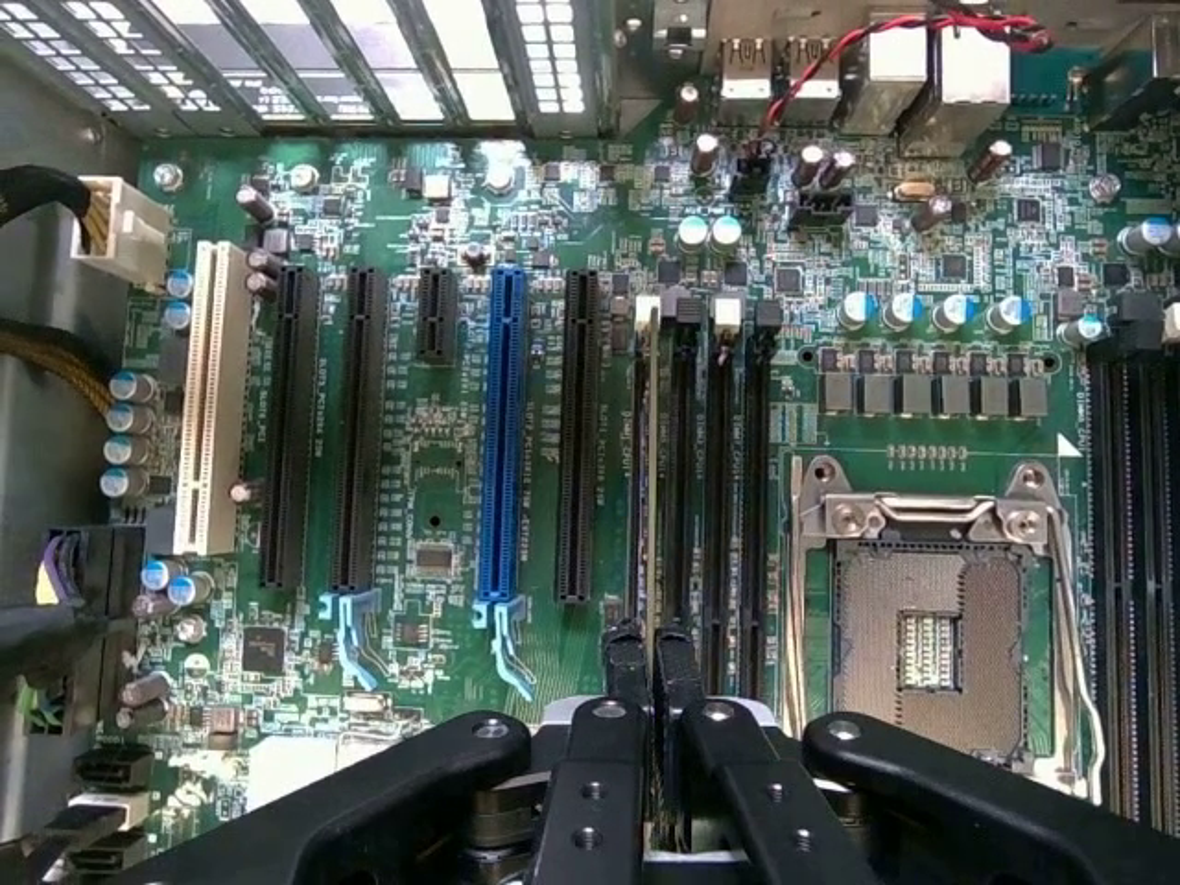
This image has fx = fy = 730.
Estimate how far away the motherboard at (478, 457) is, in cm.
20.2
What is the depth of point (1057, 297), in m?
0.20
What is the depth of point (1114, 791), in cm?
18.6
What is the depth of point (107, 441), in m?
0.20
